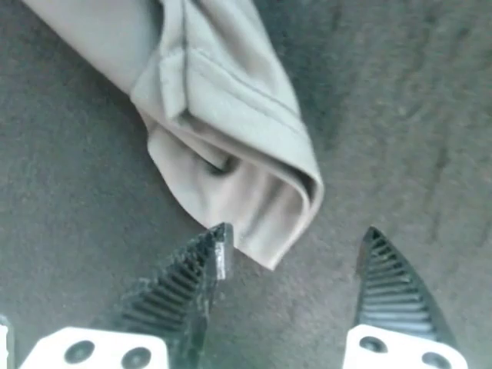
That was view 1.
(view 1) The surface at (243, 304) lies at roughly 18 cm from the camera.
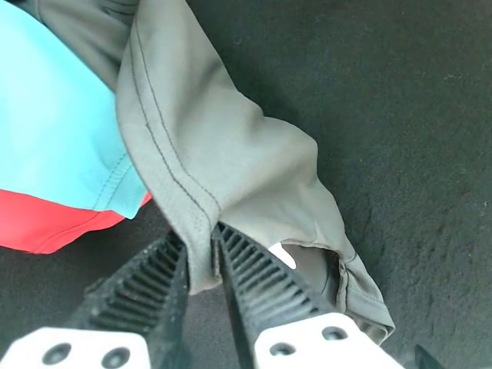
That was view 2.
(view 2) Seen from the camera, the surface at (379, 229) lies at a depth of 29 cm.
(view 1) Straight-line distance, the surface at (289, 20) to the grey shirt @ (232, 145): 6 cm.
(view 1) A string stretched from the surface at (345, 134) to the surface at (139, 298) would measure 11 cm.
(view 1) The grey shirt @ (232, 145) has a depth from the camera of 14 cm.
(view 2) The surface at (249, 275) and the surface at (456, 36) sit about 30 cm from each other.
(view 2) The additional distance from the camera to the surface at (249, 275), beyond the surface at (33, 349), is 3 cm.
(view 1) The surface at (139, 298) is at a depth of 9 cm.
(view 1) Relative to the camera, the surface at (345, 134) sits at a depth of 15 cm.
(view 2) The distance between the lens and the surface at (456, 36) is 29 cm.
